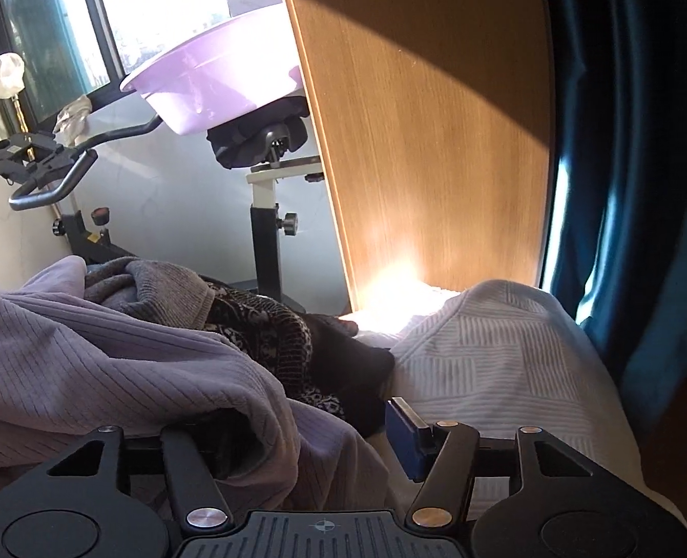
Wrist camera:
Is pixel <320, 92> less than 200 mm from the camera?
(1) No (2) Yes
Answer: (1)
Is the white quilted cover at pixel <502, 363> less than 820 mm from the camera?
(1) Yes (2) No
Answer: (1)
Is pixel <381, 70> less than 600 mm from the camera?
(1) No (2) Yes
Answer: (2)
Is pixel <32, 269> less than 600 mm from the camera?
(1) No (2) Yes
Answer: (1)
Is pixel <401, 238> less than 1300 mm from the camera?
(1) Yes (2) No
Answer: (1)
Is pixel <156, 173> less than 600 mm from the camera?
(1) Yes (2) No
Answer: (2)
